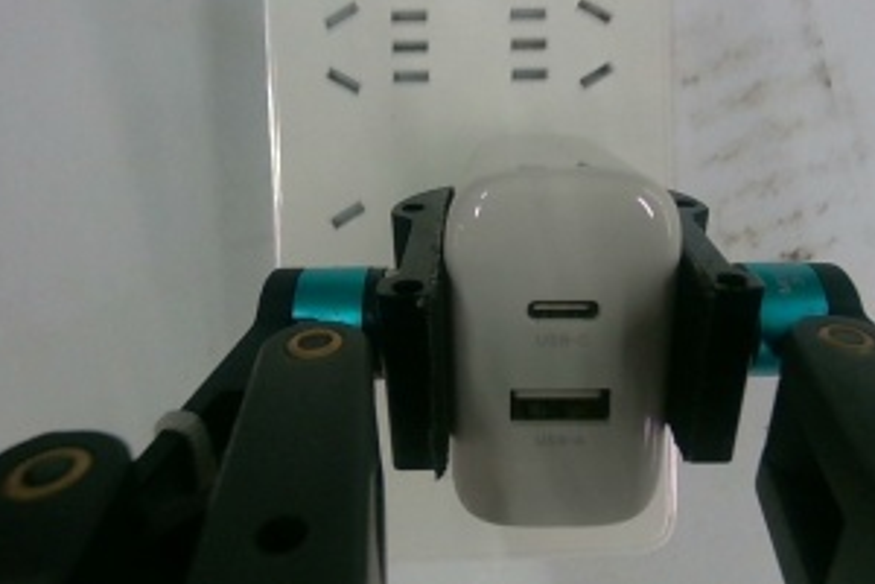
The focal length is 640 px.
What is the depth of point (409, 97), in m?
0.135
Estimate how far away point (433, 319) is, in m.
0.084
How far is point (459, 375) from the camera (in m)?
0.097
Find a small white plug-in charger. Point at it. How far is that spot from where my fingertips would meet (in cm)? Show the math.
Where the fingertips would meet: pixel (542, 313), depth ~ 11.2 cm
Small white plug-in charger: pixel (564, 235), depth ~ 9.2 cm
Forward = object depth - fingertip depth = 9.2 - 11.2 = -2.0 cm
Right of the fingertips ~ 0.2 cm
Down from the fingertips ~ -1.3 cm
Total distance = sqrt(forward**2 + right**2 + down**2) = sqrt((-2.0)**2 + 0.2**2 + (-1.3)**2) = 2.4 cm
